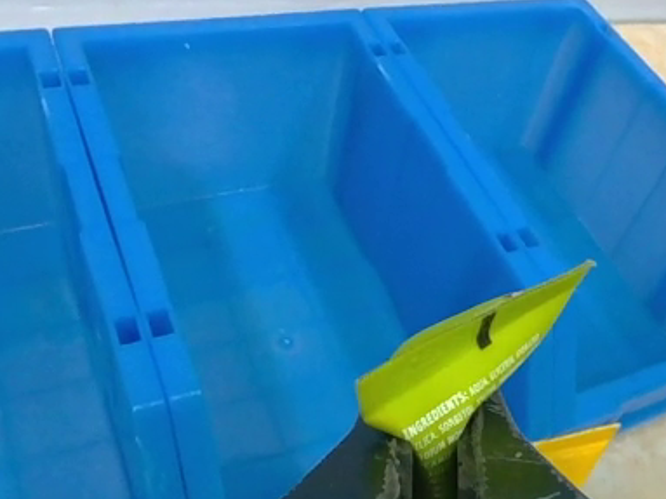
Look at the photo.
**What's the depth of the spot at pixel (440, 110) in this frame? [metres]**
Somewhere near 0.360 m.

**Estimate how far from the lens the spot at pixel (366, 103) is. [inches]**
That's 15.7 in.

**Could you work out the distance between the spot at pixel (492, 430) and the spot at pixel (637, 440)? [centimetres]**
I'd say 31.6 cm.

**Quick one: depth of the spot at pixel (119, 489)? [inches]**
It's about 13.1 in away.

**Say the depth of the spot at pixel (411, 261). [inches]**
Roughly 15.1 in from the viewpoint.

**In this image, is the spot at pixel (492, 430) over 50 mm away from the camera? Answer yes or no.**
yes

